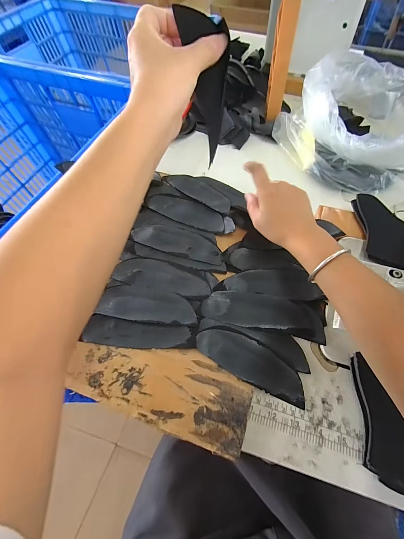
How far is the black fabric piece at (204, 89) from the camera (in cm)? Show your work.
Opposite edges: (172, 5), (210, 166)
True size ≈ 17.9 cm
Size in the image = √((210 − 172)² + (166 − 5)²) = 165 px
Focal length ≈ 250 px
Depth = focal length × true size / size in the image = 250 × 17.9 / 165 = 27.1 cm
